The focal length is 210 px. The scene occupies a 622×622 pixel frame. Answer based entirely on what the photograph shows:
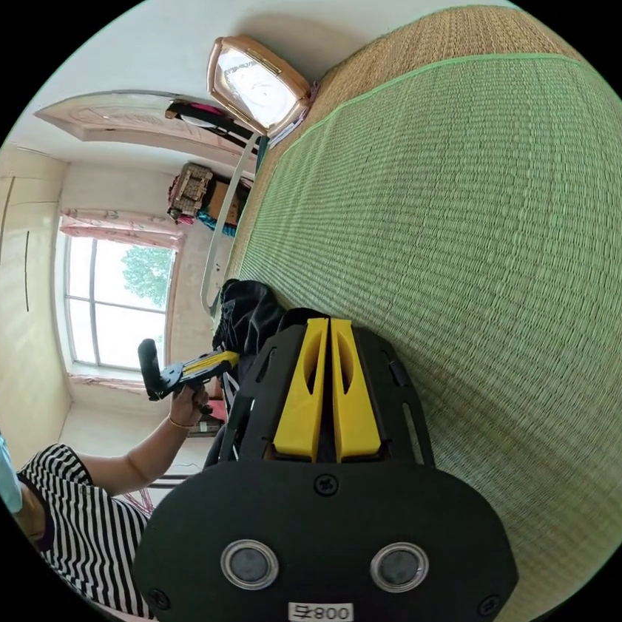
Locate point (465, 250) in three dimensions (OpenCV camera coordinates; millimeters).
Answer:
(76, -32, 83)

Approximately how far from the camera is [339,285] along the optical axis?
0.567ft

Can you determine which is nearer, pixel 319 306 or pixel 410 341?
pixel 410 341

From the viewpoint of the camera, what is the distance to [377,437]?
0.189 ft

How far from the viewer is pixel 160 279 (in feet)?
7.06

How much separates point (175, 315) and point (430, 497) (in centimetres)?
284.4

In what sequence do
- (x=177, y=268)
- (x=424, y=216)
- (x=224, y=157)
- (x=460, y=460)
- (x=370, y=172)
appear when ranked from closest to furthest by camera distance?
(x=460, y=460) < (x=424, y=216) < (x=370, y=172) < (x=224, y=157) < (x=177, y=268)

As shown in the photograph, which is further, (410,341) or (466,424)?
(410,341)

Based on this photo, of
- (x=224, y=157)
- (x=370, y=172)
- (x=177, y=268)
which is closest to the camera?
(x=370, y=172)

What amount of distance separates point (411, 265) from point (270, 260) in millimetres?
262

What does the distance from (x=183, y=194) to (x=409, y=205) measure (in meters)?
1.87

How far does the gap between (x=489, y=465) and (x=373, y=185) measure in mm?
199

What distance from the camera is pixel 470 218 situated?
0.08 meters

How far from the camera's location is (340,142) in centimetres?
20.3

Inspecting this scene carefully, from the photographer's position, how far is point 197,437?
2.40m

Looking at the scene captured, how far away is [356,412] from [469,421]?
0.193ft

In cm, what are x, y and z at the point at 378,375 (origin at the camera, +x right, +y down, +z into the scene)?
(2.8, 2.6, 8.0)

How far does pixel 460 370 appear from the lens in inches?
3.13

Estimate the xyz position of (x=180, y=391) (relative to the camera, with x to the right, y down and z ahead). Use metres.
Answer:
(-0.236, 0.138, 0.312)

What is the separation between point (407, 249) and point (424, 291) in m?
0.03

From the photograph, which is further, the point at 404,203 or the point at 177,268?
the point at 177,268

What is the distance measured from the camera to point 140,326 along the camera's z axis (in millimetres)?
2200

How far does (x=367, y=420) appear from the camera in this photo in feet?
0.21
